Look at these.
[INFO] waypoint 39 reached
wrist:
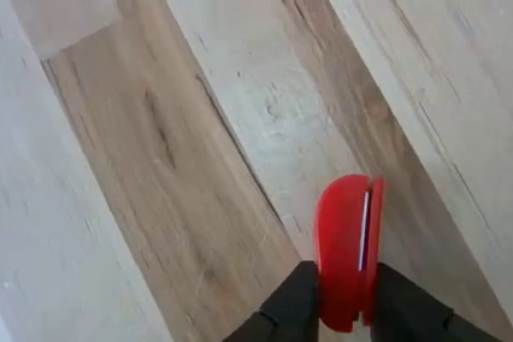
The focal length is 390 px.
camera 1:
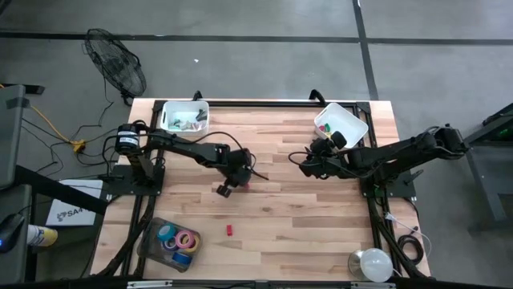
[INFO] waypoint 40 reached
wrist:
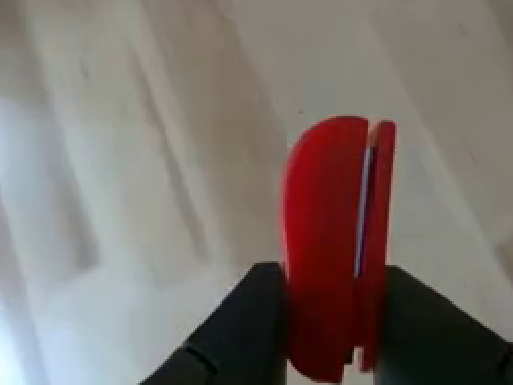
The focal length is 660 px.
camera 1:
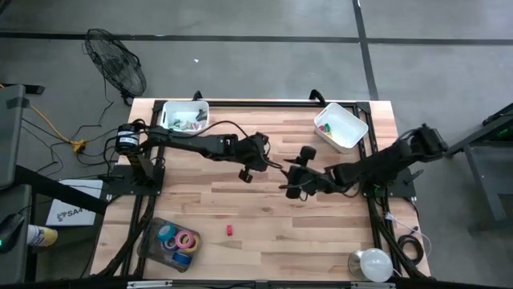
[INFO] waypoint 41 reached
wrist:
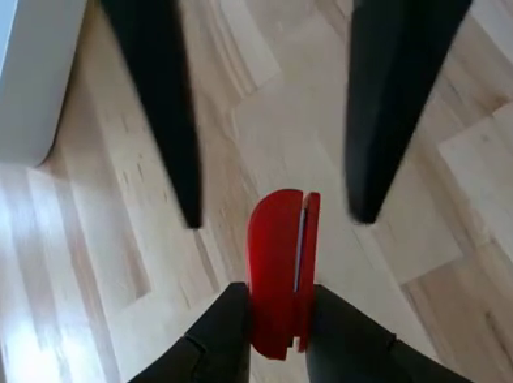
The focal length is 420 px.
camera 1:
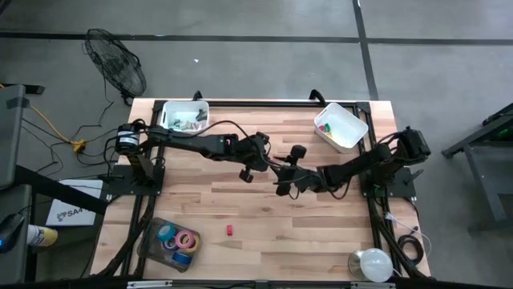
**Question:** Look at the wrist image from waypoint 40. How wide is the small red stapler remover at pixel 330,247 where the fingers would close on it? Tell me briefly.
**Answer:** Around 15 mm across.

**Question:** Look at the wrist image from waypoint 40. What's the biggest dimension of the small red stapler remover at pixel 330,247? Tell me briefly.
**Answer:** I'd guess 40 mm.

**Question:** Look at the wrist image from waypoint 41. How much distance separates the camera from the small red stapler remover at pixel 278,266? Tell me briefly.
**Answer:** Roughly 95 mm.

